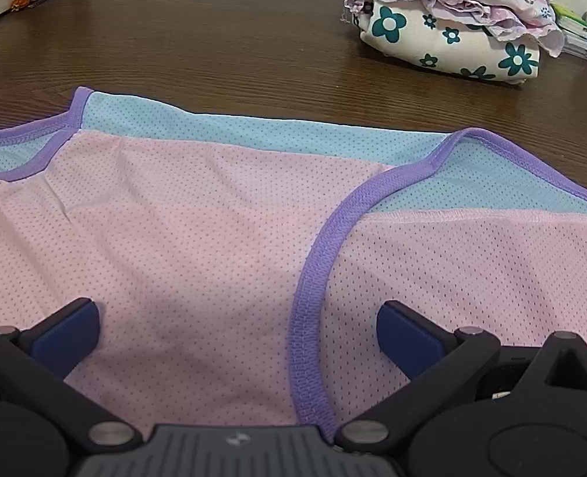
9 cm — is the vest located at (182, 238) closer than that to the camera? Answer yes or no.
no
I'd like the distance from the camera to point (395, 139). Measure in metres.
0.233 m
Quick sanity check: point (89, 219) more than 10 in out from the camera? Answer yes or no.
no
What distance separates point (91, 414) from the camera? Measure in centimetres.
6.0 cm
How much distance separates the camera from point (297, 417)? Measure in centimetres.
13.3 cm
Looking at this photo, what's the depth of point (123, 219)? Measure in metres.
0.179 m
